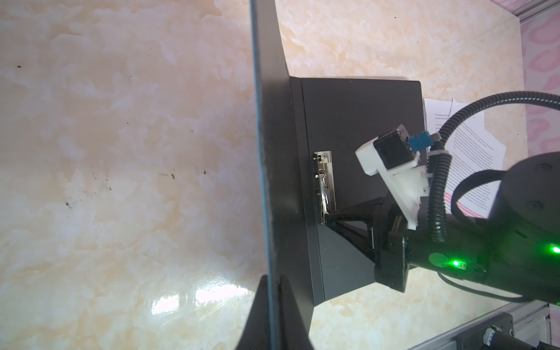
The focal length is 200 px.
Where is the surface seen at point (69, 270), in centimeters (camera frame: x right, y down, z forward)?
(-19.5, 8.6, 18.8)

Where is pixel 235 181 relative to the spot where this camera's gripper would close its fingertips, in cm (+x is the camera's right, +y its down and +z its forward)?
(-4.6, -4.3, 15.3)

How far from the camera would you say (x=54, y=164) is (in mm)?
187

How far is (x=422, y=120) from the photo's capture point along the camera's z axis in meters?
0.375

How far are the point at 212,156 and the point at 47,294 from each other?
0.193m

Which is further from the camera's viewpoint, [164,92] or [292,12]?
[292,12]

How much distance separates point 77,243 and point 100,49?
0.185 meters

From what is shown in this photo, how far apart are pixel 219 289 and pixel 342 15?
42.2cm

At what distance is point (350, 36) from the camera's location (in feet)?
1.068

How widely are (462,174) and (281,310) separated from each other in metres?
0.535

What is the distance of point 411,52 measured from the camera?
1.244 feet

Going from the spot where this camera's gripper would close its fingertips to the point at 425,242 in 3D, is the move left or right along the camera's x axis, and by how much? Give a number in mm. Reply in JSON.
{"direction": "right", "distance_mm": 148}

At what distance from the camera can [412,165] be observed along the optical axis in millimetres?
186

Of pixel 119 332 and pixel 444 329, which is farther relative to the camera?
pixel 444 329

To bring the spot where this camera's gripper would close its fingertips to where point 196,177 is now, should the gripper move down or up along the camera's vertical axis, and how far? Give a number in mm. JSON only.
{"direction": "up", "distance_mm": 48}

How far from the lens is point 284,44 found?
0.280 m

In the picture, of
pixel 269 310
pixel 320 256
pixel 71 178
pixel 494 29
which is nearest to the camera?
pixel 269 310

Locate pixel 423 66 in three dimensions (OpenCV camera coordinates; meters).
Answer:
(0.298, -0.201, 0.389)

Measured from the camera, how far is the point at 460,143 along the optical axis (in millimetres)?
421

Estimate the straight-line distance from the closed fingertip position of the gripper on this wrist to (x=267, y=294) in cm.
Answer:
1.8

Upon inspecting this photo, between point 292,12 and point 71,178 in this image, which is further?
point 292,12

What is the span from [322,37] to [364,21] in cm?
10.1

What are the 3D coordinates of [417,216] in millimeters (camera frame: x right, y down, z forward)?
(145, 39, 197)

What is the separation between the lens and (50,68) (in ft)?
0.620

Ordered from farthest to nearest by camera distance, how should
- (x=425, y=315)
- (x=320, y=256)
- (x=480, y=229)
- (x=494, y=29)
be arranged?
(x=494, y=29)
(x=425, y=315)
(x=320, y=256)
(x=480, y=229)

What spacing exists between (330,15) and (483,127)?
0.445m

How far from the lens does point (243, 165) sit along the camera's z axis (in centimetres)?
25.2
